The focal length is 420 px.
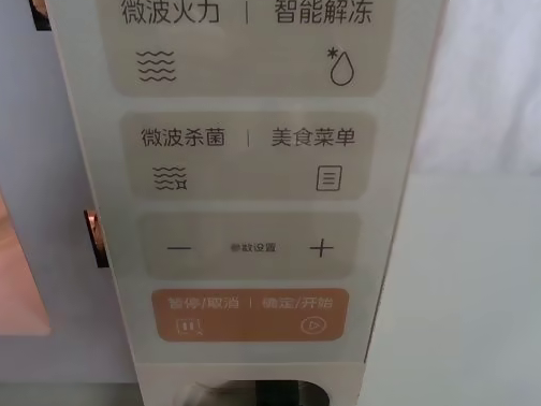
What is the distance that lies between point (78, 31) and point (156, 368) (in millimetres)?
107

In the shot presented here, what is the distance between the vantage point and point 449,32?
17.12 inches

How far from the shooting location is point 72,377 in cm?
18.2

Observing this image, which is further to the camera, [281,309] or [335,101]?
[281,309]

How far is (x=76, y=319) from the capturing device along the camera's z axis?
0.159 metres

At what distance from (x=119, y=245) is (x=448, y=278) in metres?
0.234

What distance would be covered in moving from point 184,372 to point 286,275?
0.056m

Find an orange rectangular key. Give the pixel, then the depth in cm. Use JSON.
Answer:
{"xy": [250, 315], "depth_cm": 12.8}

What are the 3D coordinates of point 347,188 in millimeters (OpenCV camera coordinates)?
(19, -3, 107)

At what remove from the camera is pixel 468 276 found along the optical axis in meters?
0.283

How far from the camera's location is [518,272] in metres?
0.289

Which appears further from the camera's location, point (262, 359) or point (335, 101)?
point (262, 359)

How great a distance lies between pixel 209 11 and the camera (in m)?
0.084

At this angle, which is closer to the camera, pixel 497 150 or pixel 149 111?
pixel 149 111

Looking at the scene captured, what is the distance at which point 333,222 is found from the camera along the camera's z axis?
112 mm

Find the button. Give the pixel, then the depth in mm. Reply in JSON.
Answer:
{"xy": [194, 402], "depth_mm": 152}

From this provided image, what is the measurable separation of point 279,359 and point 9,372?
0.129m

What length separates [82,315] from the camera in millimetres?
157

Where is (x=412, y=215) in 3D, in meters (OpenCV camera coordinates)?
(0.114, 0.010, 0.345)
